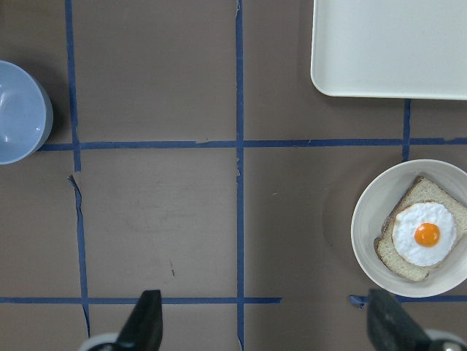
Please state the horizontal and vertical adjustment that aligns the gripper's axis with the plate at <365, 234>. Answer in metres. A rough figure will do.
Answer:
right 0.18 metres / down 0.06 metres
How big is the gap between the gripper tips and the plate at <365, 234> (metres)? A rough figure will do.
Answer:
0.38 metres
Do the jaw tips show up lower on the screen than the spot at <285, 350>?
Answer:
no
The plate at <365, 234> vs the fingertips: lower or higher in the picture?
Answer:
higher
